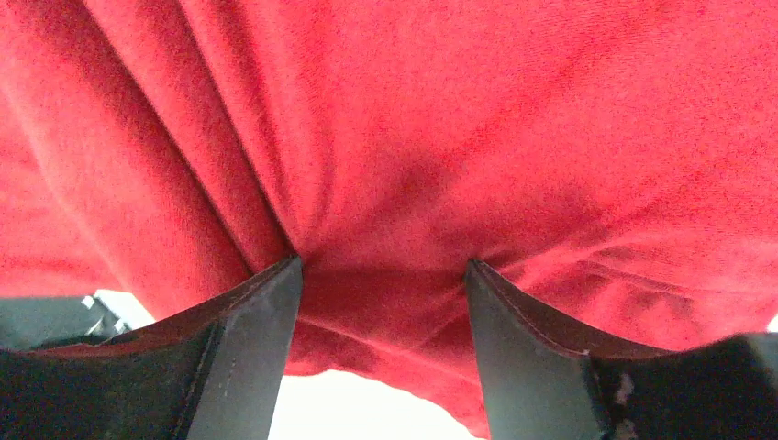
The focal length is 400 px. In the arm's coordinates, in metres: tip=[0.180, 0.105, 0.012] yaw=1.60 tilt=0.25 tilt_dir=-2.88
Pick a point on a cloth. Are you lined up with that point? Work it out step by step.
Cloth: pixel (459, 137)
Where the gripper would land: (381, 268)
Error right in the image: about 0.024 m
Error up in the image: about 0.055 m
Image right, in the arm's axes = (cos(yaw), sin(yaw)) = (cos(1.60), sin(1.60)) = (-0.029, 1.000)
Image up, in the arm's axes = (-sin(yaw), cos(yaw)) = (-1.000, -0.029)
Move = error right * image right + error up * image up = 0.024 * (-0.029, 1.000) + 0.055 * (-1.000, -0.029) = (-0.056, 0.022) m
Goal = tip + move = (0.180, 0.105) + (-0.056, 0.022) = (0.124, 0.127) m
Distance to move = sqrt((-0.056)^2 + 0.022^2) = 0.060 m
Lined up (within 0.02 m)? 0.060 >= 0.02, so no
